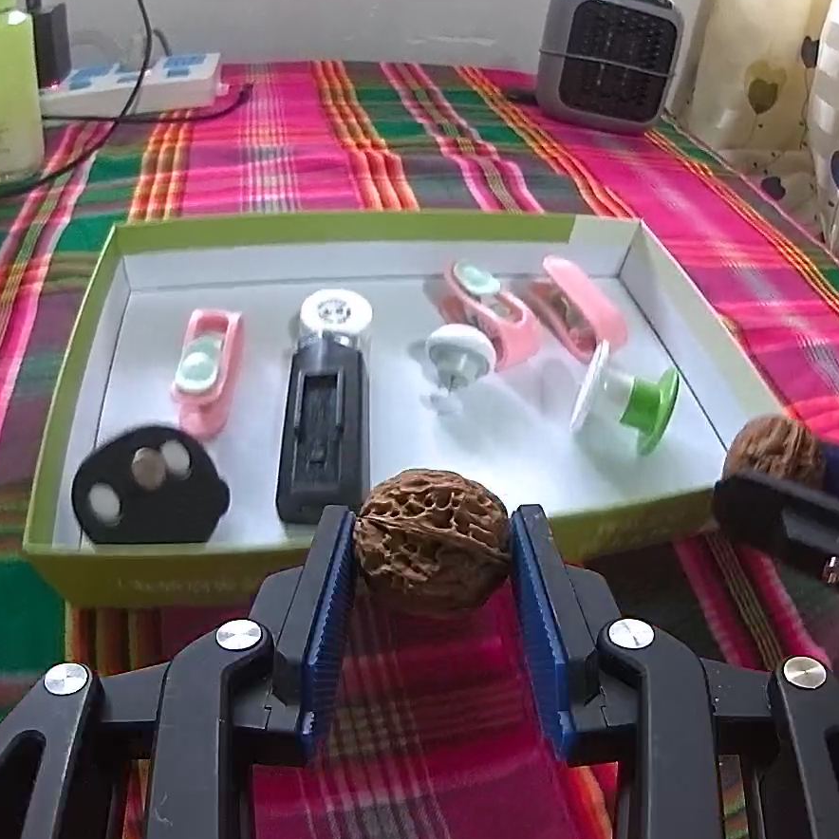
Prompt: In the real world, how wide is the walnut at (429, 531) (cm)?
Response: Close to 2.9 cm.

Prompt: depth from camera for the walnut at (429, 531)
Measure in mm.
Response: Close to 103 mm.

